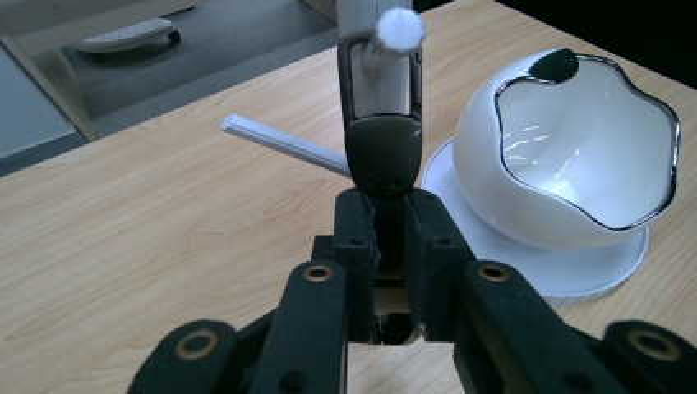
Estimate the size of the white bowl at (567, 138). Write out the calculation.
True size ≈ 12.1 cm
Opposite edges: (565, 50), (565, 248)
Size in pixels = 248 - 50 = 198 px
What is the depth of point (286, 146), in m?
0.127
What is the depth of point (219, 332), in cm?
6.0
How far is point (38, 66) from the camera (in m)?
1.093
